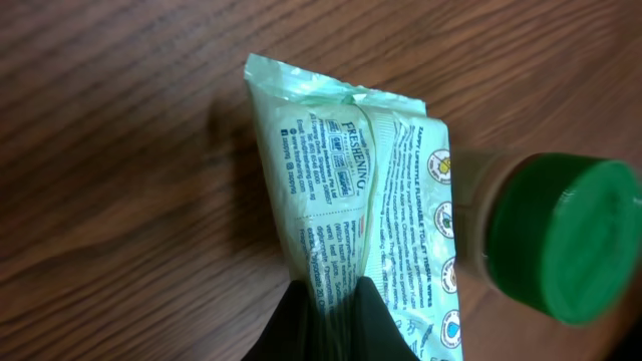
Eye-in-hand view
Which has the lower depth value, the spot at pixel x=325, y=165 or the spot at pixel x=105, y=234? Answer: spot at pixel x=325, y=165
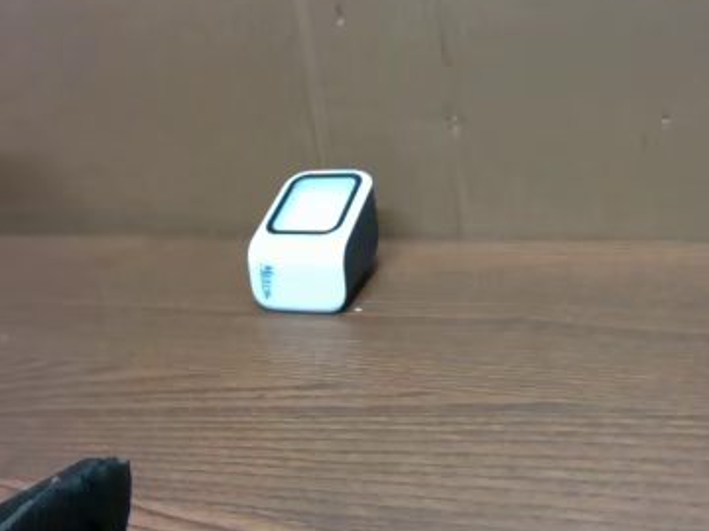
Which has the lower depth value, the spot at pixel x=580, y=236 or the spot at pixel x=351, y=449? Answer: spot at pixel x=351, y=449
